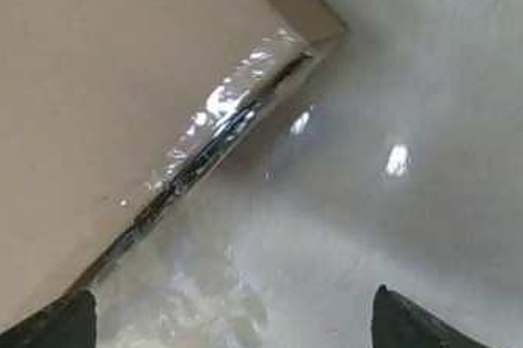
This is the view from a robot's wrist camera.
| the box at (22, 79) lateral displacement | Left 5.9 cm |
